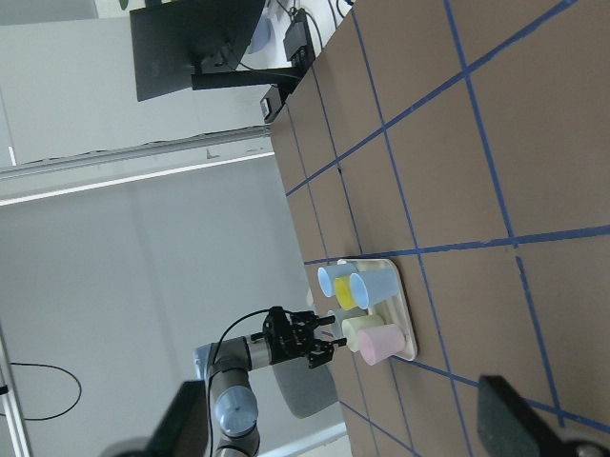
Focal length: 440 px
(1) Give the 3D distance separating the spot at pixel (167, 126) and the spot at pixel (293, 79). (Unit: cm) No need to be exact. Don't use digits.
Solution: one hundred fifty-eight centimetres
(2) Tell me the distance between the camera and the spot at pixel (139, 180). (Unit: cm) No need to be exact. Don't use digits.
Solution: two hundred fifty-four centimetres
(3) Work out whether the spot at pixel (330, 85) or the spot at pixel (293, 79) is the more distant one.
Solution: the spot at pixel (293, 79)
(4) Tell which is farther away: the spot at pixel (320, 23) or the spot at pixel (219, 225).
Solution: the spot at pixel (219, 225)
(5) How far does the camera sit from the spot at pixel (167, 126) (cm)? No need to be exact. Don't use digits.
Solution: two hundred fifty-nine centimetres
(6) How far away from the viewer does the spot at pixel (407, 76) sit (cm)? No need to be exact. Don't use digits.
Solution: seventy-three centimetres
